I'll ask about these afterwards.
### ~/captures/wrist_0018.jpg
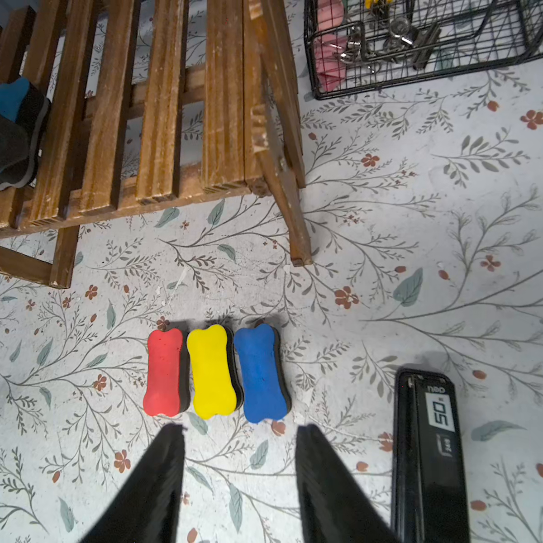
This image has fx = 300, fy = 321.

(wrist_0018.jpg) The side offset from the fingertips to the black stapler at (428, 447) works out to 113mm right.
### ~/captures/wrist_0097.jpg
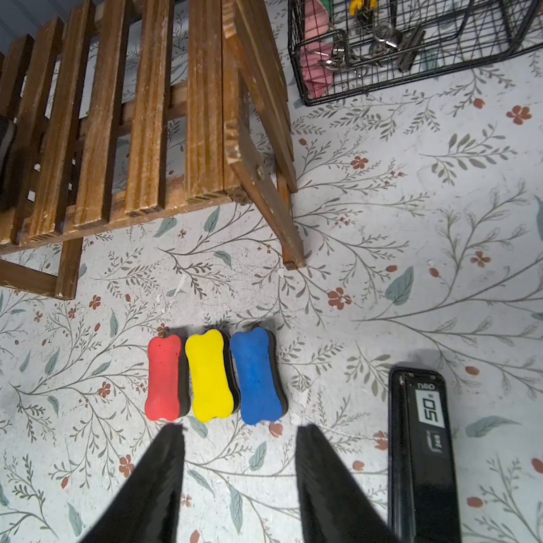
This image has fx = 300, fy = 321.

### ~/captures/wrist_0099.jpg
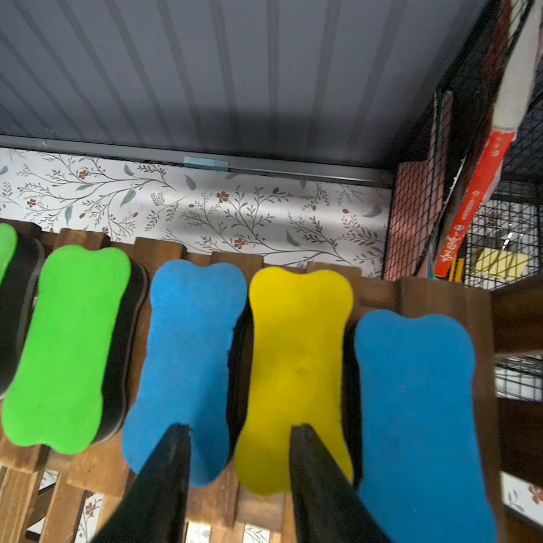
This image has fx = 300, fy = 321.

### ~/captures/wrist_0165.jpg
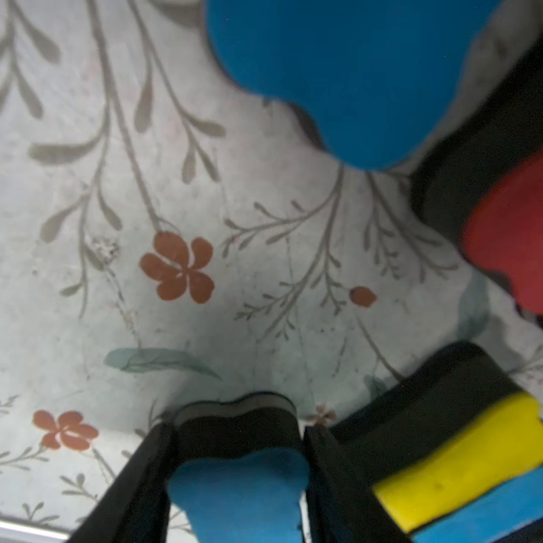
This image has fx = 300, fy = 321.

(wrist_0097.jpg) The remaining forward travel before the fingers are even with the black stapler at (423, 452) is 57mm.
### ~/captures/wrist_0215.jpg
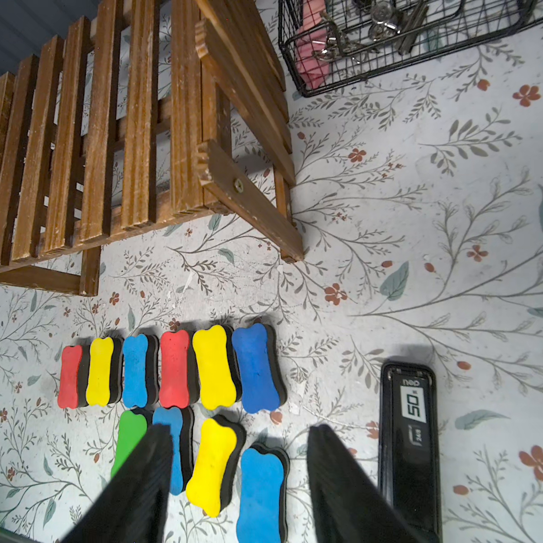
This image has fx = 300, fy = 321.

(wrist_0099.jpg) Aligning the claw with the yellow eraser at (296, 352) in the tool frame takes 18mm right and 16mm up.
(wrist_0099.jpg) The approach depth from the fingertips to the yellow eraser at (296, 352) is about 20mm.
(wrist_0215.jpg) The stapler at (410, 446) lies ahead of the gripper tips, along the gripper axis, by 64mm.
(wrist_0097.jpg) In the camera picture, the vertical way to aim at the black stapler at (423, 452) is down.
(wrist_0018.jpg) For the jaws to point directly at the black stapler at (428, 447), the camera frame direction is down.
